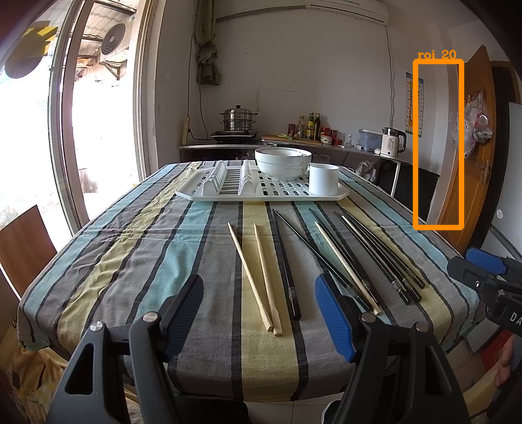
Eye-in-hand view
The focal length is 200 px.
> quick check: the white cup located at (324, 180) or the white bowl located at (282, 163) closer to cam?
The white cup
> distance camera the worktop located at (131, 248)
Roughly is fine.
249 millimeters
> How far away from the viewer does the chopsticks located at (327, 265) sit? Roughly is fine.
233 millimeters
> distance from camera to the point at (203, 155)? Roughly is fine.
1560 millimeters
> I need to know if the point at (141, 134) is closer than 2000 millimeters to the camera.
Yes
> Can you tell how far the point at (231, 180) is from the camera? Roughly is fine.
520 millimeters
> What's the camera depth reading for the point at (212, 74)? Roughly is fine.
1445 millimeters
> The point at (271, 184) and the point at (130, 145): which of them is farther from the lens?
The point at (130, 145)
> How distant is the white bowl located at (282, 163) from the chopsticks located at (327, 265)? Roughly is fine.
308 millimeters
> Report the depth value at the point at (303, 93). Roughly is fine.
1496 millimeters
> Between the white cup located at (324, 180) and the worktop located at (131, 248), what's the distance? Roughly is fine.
382 millimeters
